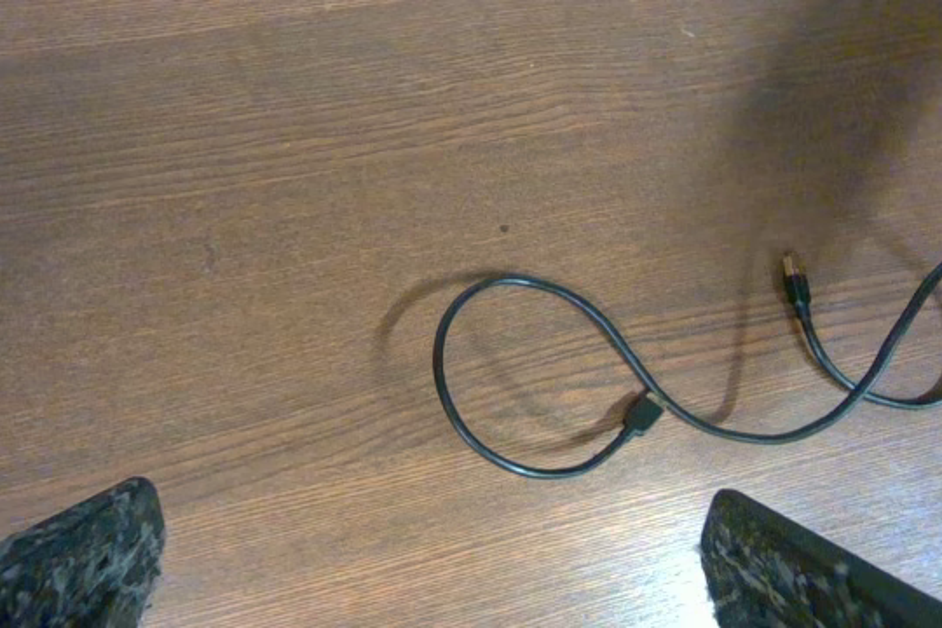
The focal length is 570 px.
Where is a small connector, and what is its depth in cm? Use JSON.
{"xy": [646, 409], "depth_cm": 33.3}
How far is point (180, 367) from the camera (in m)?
0.32
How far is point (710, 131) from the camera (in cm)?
37.3
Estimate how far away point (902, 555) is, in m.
0.34
